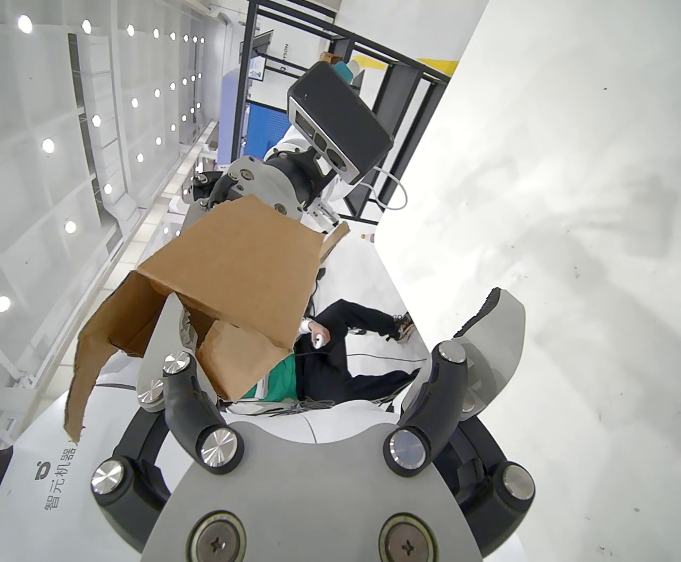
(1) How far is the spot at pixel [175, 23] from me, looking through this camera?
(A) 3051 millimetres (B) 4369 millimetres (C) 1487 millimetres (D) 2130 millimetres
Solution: B
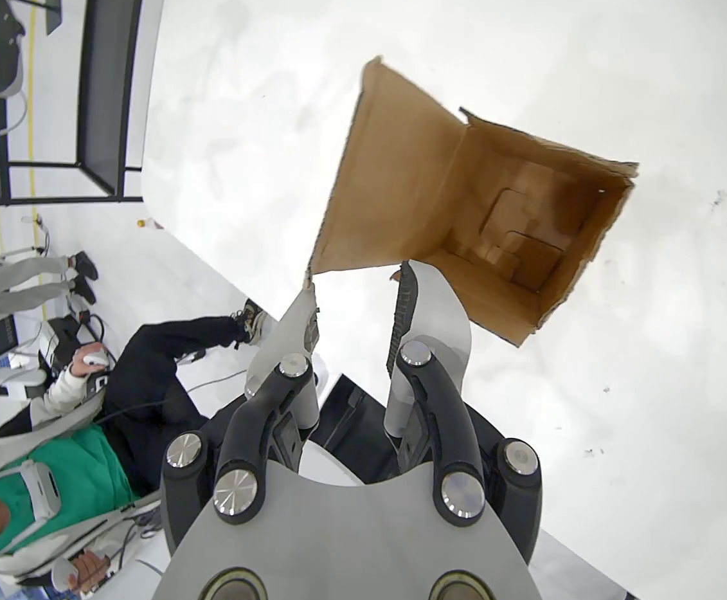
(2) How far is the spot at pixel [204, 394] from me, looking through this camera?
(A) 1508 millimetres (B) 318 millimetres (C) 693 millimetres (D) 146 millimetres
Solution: A
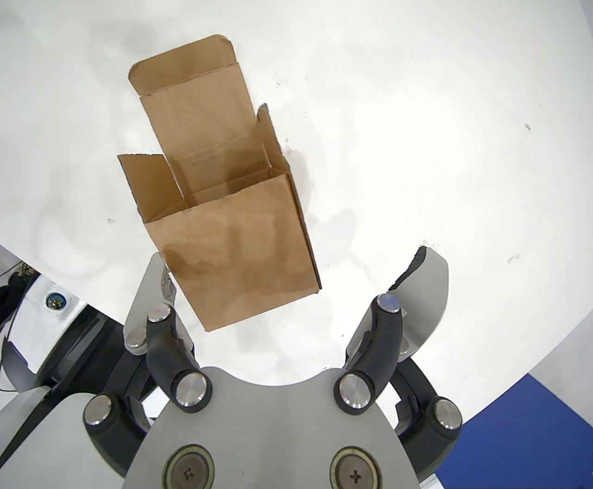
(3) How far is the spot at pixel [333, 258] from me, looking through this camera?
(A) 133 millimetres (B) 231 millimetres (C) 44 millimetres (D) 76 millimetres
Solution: B
